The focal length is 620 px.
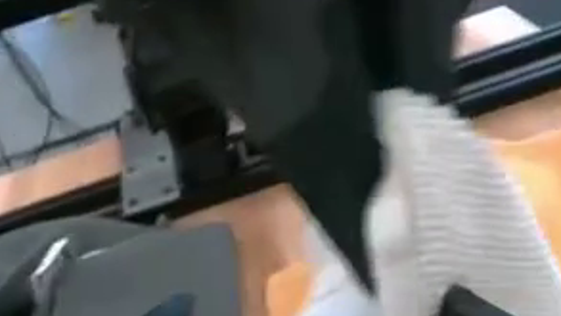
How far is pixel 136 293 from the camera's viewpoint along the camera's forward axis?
41.7 centimetres

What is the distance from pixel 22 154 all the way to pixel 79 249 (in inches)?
90.81

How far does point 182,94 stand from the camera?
19.92 inches

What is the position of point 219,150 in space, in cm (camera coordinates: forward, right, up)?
(53.0, -5.3, 0.6)

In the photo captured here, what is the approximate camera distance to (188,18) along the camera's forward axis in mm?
120

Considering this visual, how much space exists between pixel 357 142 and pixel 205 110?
41.8 centimetres

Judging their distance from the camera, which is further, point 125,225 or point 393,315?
point 125,225

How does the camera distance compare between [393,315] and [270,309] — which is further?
[270,309]

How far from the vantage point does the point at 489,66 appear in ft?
1.95

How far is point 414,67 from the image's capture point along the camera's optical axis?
113 mm

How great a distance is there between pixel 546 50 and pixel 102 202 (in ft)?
1.44

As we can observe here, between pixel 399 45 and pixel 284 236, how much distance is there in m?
0.37

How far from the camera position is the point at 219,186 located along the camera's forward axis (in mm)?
525

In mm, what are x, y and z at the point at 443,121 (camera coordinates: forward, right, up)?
(114, 29, 6)

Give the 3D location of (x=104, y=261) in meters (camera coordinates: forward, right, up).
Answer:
(0.443, -0.128, -0.075)

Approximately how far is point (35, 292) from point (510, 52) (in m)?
0.47

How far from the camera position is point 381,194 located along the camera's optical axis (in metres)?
0.11

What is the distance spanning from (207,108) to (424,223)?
16.77 inches

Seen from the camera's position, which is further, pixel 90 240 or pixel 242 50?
pixel 90 240

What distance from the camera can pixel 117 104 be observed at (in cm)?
269.3

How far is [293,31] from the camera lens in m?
0.11
